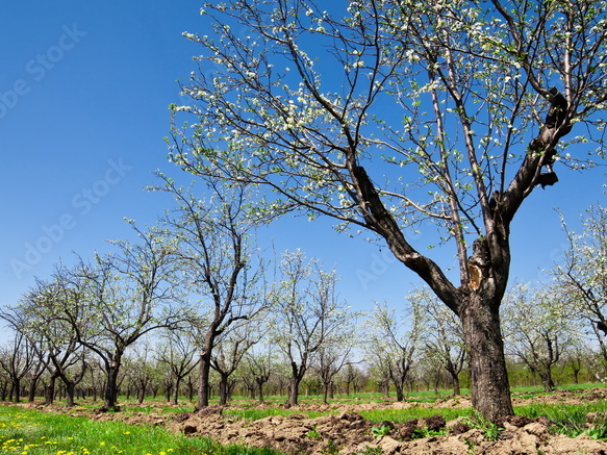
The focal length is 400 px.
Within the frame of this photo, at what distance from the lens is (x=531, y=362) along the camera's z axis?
5352 centimetres

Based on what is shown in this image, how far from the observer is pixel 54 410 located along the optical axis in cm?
2362

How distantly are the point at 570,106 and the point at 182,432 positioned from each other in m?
9.98

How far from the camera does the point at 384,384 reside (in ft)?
193

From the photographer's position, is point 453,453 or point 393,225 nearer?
point 453,453

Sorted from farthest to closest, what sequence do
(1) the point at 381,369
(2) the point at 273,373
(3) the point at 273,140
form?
(2) the point at 273,373 → (1) the point at 381,369 → (3) the point at 273,140

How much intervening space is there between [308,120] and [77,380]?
55875 millimetres

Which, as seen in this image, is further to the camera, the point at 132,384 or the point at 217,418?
the point at 132,384

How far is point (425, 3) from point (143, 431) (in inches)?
413

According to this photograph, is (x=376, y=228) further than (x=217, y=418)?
No

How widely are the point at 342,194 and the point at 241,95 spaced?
2.73m

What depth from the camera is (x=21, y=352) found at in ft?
140

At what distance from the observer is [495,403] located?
6.39m

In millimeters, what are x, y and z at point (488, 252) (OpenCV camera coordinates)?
(3331, 489, 7230)

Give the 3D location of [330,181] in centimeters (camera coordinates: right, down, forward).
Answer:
(56, -92, 856)

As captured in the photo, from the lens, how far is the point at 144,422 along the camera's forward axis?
38.9 feet

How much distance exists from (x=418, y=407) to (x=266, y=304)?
28.5 ft

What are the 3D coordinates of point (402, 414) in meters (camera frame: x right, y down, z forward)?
(2.86, 5.48, 11.22)

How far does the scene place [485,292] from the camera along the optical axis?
23.0 ft

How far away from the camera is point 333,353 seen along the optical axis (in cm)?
4355

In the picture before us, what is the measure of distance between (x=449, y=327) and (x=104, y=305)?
3062 cm

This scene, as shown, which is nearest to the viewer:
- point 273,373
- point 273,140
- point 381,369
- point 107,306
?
point 273,140

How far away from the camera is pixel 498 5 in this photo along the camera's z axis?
6197mm
